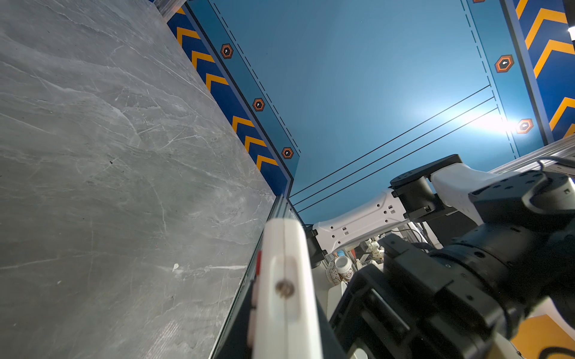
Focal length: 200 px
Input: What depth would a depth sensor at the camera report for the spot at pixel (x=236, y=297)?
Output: 38.2 centimetres
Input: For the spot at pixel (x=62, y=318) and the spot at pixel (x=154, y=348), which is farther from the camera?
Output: the spot at pixel (x=154, y=348)
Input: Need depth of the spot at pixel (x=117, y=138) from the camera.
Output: 32.0 centimetres
